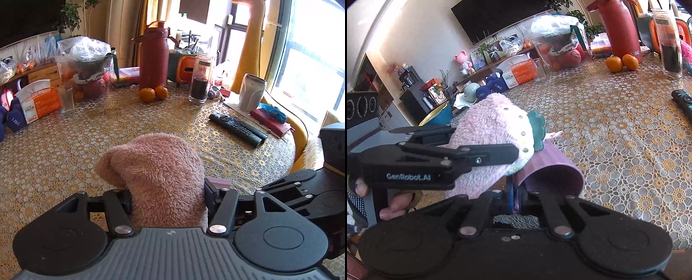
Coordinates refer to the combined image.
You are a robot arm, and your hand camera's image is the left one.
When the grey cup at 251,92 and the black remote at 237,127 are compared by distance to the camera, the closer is the black remote.
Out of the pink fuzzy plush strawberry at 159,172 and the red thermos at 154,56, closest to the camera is the pink fuzzy plush strawberry.
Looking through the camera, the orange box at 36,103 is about 13 inches away.
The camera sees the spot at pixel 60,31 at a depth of 40 inches.
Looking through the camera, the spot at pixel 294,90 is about 74 inches away.
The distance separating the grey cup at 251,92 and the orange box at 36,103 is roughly 27 inches.
